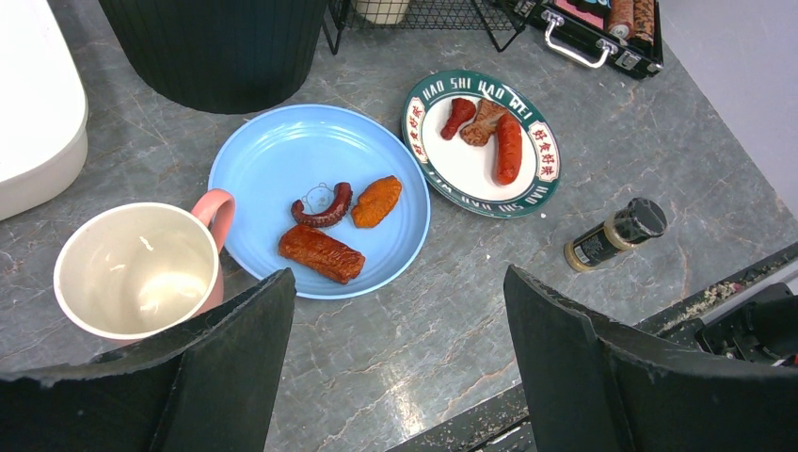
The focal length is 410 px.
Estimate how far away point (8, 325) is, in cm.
28.4
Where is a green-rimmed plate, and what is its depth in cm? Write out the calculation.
Pixel: (455, 162)
Endpoints: (412, 91), (550, 196)
Span in the image = √((550 − 412)² + (196 − 91)²) = 173 px
Actual span ≈ 19.7 cm
Distance = focal length × actual span ÷ span in the image = 410 × 19.7 ÷ 173 = 46.7 cm
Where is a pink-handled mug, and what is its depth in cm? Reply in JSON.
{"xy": [136, 275], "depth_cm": 28.6}
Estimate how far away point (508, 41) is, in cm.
58.8
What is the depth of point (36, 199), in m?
0.301
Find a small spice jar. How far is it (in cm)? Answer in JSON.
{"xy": [635, 223], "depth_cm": 37.0}
